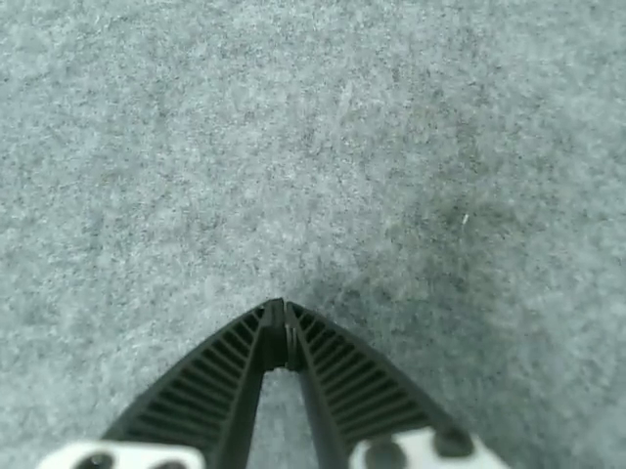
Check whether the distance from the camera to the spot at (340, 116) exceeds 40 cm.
No
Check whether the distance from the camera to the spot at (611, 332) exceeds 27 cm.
No
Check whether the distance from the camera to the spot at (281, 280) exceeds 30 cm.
No
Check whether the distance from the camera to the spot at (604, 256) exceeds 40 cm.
No
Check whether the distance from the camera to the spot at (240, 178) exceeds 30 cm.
No
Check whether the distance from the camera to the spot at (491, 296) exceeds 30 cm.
No
